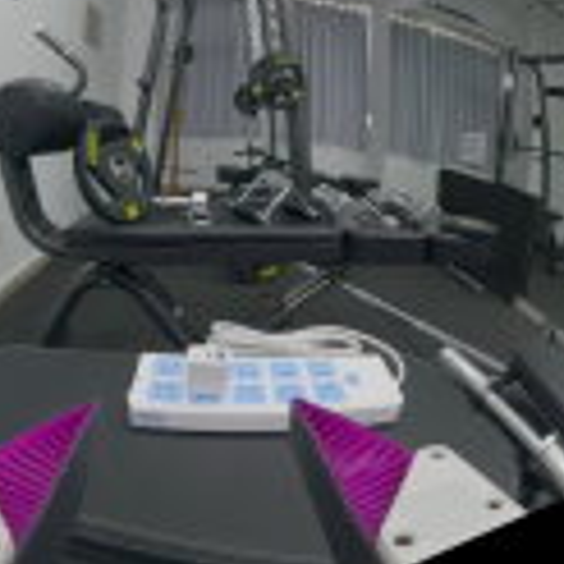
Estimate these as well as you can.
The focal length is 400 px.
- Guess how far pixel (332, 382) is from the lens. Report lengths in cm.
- 44.7 centimetres
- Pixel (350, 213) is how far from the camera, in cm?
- 95.5 centimetres
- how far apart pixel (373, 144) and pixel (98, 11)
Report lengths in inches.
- 131.6 inches
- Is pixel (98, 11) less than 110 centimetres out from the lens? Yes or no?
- No
